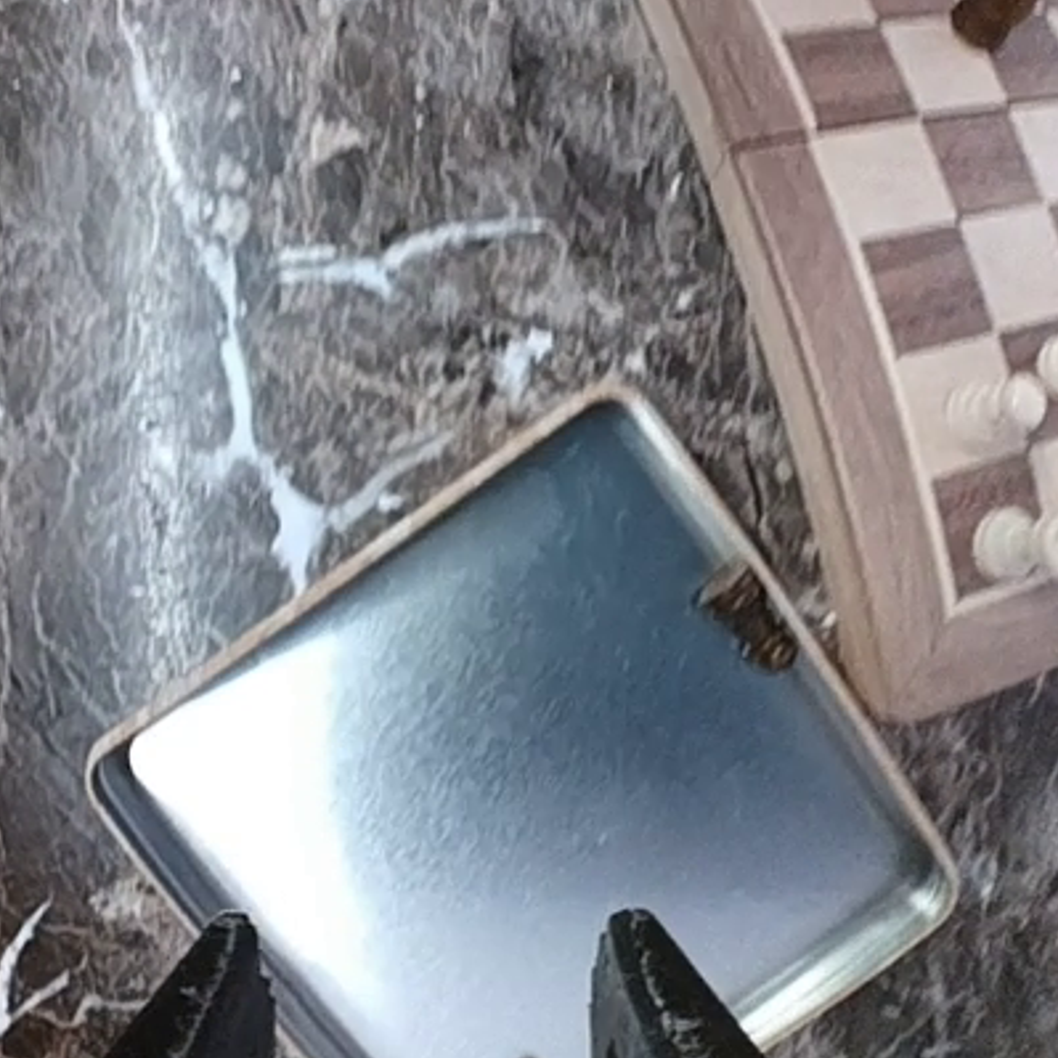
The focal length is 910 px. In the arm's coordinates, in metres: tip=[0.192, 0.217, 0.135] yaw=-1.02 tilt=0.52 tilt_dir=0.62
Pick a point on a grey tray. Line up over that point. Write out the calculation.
Grey tray: at (497, 738)
Where the gripper would land: (455, 742)
Offset right in the picture ~ 0.011 m
Offset up in the picture ~ 0.000 m
Picture right, in the arm's axes = (cos(yaw), sin(yaw)) = (cos(-1.02), sin(-1.02)) = (0.523, -0.852)
Picture up, in the arm's axes = (-sin(yaw), cos(yaw)) = (0.852, 0.523)
Move = offset right * picture right + offset up * picture up = 0.011 * (0.523, -0.852) + 0.000 * (0.852, 0.523) = (0.006, -0.009) m
Goal = tip + move = (0.192, 0.217) + (0.006, -0.009) = (0.198, 0.208) m
Distance to move = sqrt(0.006**2 + (-0.009)**2) = 0.011 m
Already lined up (within 0.02 m)? 0.011 < 0.02, so yes
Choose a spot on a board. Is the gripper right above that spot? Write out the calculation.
Board: at (940, 202)
Where the gripper would land: (455, 742)
Offset right in the picture ~ 0.124 m
Offset up in the picture ~ 0.131 m
Picture right, in the arm's axes = (cos(yaw), sin(yaw)) = (cos(-1.02), sin(-1.02)) = (0.523, -0.852)
Picture up, in the arm's axes = (-sin(yaw), cos(yaw)) = (0.852, 0.523)
Move = offset right * picture right + offset up * picture up = 0.124 * (0.523, -0.852) + 0.131 * (0.852, 0.523) = (0.176, -0.037) m
Goal = tip + move = (0.192, 0.217) + (0.176, -0.037) = (0.368, 0.180) m
Distance to move = sqrt(0.176**2 + (-0.037)**2) = 0.180 m
Lined up (within 0.02 m)? 0.180 >= 0.02, so no
